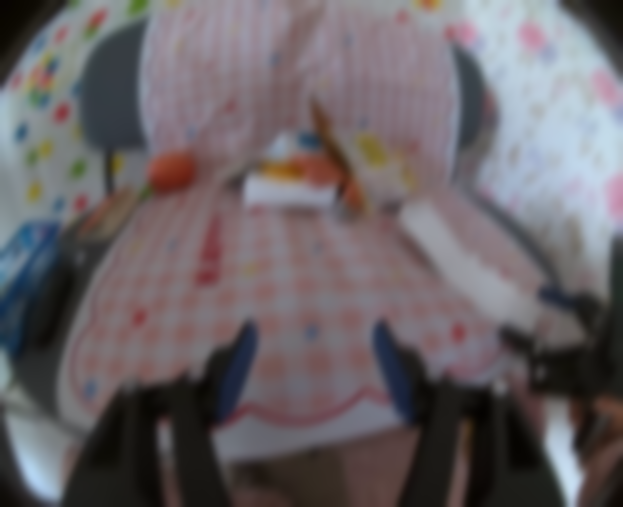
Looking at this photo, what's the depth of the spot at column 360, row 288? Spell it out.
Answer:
Nineteen centimetres.
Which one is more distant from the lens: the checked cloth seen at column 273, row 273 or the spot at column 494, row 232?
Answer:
The spot at column 494, row 232.
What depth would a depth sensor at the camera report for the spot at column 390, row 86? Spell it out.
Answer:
Thirty-two centimetres.
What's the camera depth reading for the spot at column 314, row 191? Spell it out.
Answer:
Twenty-five centimetres.
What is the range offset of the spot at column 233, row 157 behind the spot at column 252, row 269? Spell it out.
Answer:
Fifteen centimetres.
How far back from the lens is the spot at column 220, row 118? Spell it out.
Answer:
Thirty centimetres.
